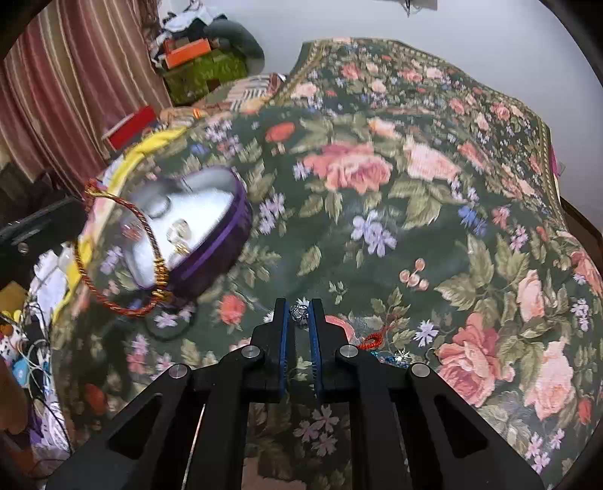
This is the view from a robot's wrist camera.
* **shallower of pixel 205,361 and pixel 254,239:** pixel 205,361
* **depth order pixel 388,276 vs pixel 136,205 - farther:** pixel 136,205
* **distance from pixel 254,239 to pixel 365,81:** 48 centimeters
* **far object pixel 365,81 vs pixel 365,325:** pixel 365,81
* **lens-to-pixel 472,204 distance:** 13 centimeters
